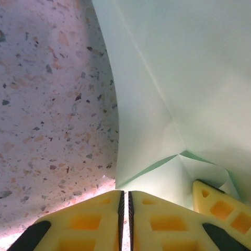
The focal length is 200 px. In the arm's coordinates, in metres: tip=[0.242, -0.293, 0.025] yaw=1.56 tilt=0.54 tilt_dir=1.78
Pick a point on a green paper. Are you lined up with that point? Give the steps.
Green paper: pixel (202, 78)
Going straight down, the gripper lands at: (112, 183)
Offset right in the picture: about 0.043 m
Offset up in the picture: about 0.052 m
Picture right, in the arm's axes = (cos(yaw), sin(yaw)) = (cos(1.56), sin(1.56)) = (0.011, 1.000)
Picture up, in the arm's axes = (-sin(yaw), cos(yaw)) = (-1.000, 0.011)
Move = offset right * picture right + offset up * picture up = 0.043 * (0.011, 1.000) + 0.052 * (-1.000, 0.011) = (-0.052, 0.044) m
New position = tip + move = (0.242, -0.293) + (-0.052, 0.044) = (0.190, -0.249) m
Distance to move = sqrt((-0.052)^2 + 0.044^2) = 0.068 m
Lined up (within 0.02 m)? 0.068 >= 0.02, so no
